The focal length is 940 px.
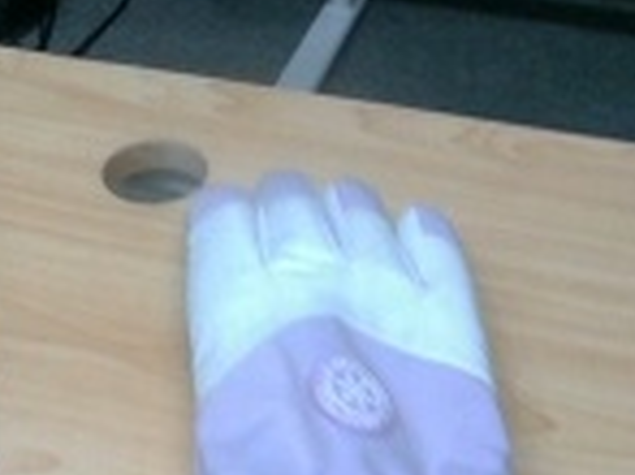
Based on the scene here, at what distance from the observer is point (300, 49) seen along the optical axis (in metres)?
1.64

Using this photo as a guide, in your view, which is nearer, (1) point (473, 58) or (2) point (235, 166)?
(2) point (235, 166)

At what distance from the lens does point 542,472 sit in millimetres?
317

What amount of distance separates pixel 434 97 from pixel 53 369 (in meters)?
1.30

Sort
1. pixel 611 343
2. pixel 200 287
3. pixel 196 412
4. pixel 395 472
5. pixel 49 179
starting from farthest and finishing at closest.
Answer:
pixel 49 179
pixel 611 343
pixel 200 287
pixel 196 412
pixel 395 472

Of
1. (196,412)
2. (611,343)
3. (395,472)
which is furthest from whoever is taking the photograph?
(611,343)

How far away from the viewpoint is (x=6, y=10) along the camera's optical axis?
5.539ft

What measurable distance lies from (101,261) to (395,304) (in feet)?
0.44

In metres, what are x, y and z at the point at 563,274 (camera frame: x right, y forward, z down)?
(0.102, 0.395, 0.016)

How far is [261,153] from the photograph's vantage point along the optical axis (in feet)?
1.48

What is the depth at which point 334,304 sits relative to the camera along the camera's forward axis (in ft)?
1.06

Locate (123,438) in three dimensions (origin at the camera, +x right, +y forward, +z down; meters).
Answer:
(-0.068, 0.321, 0.070)

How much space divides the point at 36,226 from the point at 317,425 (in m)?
0.18

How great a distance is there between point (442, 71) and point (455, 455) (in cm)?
141.1

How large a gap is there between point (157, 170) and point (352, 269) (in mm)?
157

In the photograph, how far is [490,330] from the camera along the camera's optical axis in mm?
368

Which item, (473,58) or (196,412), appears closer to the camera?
(196,412)

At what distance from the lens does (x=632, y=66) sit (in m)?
1.69

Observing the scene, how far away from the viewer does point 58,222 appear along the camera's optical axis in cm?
40.8

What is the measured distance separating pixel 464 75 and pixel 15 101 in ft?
4.08

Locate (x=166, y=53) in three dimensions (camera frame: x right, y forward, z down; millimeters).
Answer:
(-272, 1675, -326)

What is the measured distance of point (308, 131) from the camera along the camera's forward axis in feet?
1.53
